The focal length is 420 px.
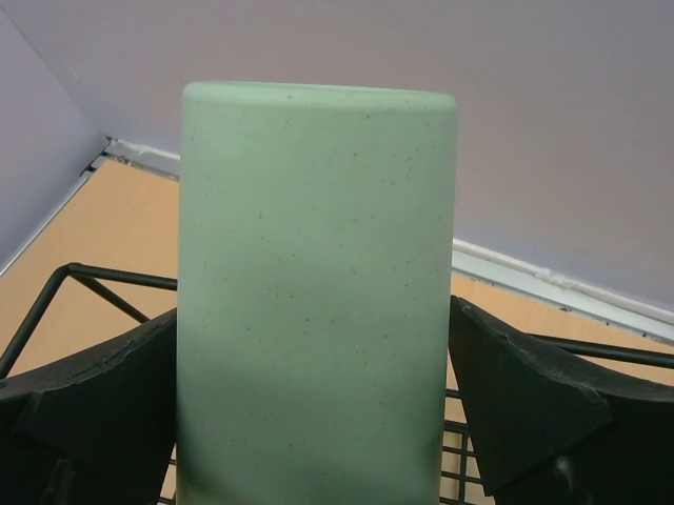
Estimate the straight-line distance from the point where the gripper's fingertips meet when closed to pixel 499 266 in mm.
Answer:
339

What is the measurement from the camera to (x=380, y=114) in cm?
8.5

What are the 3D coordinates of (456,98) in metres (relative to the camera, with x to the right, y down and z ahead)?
(0.087, -0.117, 0.309)

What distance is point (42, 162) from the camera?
53.3 cm

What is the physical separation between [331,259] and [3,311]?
524 millimetres

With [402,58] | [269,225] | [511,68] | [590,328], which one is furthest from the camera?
[590,328]

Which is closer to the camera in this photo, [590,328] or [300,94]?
[300,94]

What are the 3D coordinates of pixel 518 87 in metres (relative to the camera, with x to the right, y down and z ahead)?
(0.122, -0.113, 0.279)

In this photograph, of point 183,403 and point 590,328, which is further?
point 590,328

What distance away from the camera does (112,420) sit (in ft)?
0.290

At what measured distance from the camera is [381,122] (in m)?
0.085

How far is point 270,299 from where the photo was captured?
89 mm

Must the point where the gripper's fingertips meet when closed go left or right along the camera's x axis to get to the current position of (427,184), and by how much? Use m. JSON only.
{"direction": "right", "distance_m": 0.024}

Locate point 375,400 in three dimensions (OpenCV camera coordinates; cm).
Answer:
(0.8, 3.3, 9.5)

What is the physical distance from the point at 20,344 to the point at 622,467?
0.197 meters

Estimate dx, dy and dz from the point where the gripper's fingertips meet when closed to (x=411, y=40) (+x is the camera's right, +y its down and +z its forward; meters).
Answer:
(0.054, -0.166, 0.133)

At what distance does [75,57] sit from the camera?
1.497ft

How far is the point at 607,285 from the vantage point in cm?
41.0

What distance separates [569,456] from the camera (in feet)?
0.229

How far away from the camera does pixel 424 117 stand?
8.8cm

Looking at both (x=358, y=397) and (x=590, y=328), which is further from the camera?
(x=590, y=328)

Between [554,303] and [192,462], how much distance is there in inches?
15.72

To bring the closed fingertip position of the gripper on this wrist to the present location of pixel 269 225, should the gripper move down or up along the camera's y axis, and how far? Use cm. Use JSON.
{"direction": "up", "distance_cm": 2.5}

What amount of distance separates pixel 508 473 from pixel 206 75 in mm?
408

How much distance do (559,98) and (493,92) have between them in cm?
4.3

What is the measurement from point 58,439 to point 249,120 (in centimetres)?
6.8

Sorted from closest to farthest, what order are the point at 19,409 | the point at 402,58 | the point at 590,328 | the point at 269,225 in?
the point at 19,409 < the point at 269,225 < the point at 402,58 < the point at 590,328
